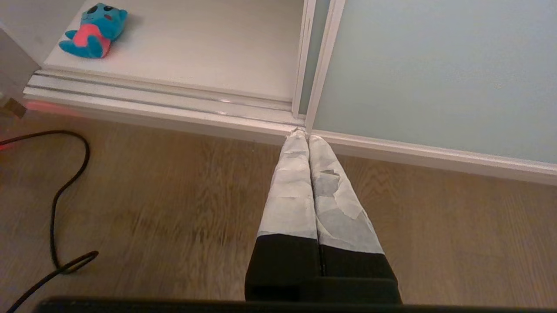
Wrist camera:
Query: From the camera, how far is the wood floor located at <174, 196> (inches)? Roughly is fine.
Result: ~29 inches
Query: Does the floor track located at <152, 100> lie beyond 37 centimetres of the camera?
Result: yes
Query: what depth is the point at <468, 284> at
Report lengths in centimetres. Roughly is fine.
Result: ~69 centimetres
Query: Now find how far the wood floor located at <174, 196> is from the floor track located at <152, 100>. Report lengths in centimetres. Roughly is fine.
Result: ~27 centimetres
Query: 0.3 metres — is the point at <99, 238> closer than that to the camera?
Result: no
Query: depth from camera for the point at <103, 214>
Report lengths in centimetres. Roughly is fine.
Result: ~71 centimetres
